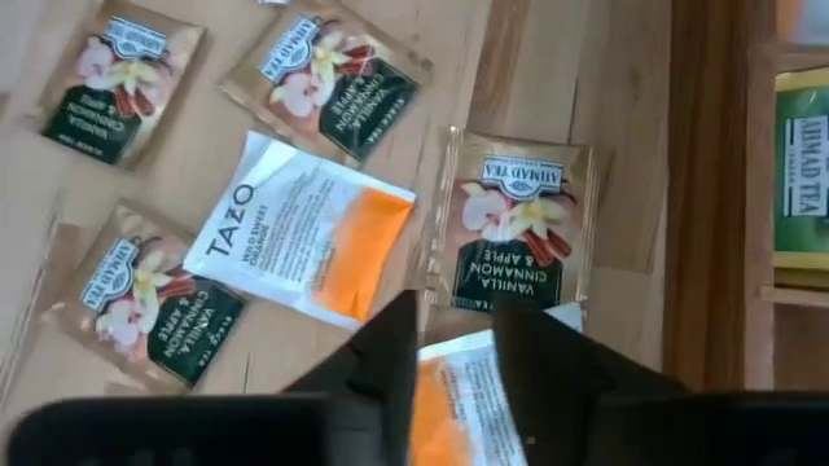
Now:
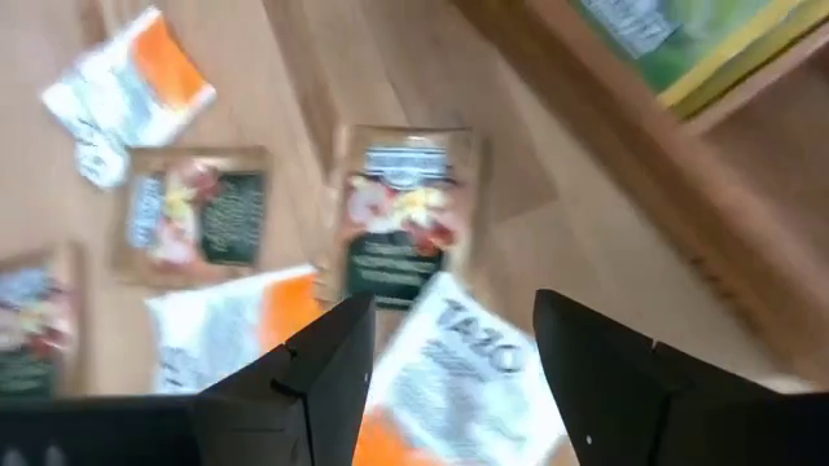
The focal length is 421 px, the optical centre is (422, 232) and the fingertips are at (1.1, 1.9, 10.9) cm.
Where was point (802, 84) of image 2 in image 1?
out of view
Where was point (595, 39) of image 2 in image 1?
[770, 178]
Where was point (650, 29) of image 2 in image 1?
[816, 201]
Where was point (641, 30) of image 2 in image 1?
[809, 196]
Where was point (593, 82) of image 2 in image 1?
[740, 209]
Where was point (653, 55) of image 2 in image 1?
[800, 221]
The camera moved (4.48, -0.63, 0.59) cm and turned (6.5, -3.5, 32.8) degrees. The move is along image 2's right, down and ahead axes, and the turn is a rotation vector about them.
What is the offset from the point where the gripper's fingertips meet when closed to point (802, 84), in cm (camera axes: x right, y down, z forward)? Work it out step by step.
In image 1: out of view, so can't triangulate
Depth by eye ≈ 14.2 cm
Right of the camera ≈ 13.0 cm
Down from the camera ≈ -5.1 cm
Offset = (right, down, depth) − fingertips = (13.0, -5.1, 14.2) − (1.1, 1.9, 10.9) = (11.9, -7.0, 3.3) cm
Is that point where the fingertips would close? no
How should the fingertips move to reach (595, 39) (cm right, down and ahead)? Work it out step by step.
In image 1: (770, 178)
Lens distortion: small
With the camera's turn undone = (770, 178) rotated by (-6.5, 3.5, -32.8) degrees = (727, 33)
Shift in x = 727 − 595 = 132 px
Pixels from centre = 727 − 422 = 305 px
Depth = (focal length × move right − pixels from centre × move ahead) / shift = (421 × 4.48 − 305 × 0.59) / 132 = (1886.08 − 179.95) / 132 = 1706.13 / 132 = 12.9 cm
Right of the camera = (x − centre x) × depth / focal length = (595 − 422) × 12.9 / 421 = 5.3 cm
Down from the camera = (y − centre y) × depth / focal length = (39 − 232) × 12.9 / 421 = -5.9 cm
Offset = (right, down, depth) − fingertips = (5.3, -5.9, 12.9) − (1.1, 1.9, 10.9) = (4.2, -7.8, 2.0) cm
Is that point where the fingertips would close? no
